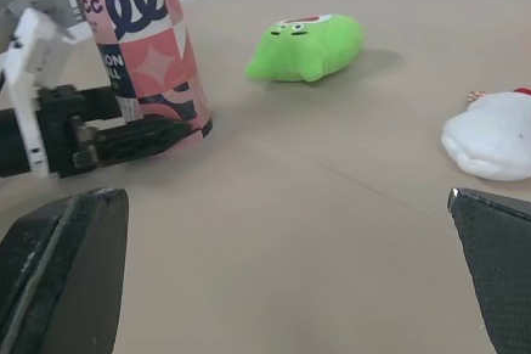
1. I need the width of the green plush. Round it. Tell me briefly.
Looks like 6 cm.
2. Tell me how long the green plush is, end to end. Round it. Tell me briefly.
around 10 cm
